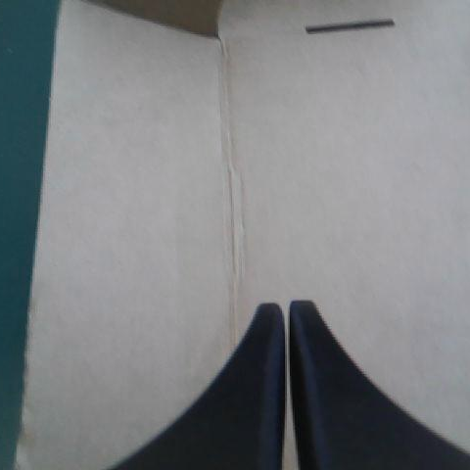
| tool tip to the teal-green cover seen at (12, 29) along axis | 25 centimetres |
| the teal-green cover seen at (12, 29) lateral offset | Left 18 centimetres |
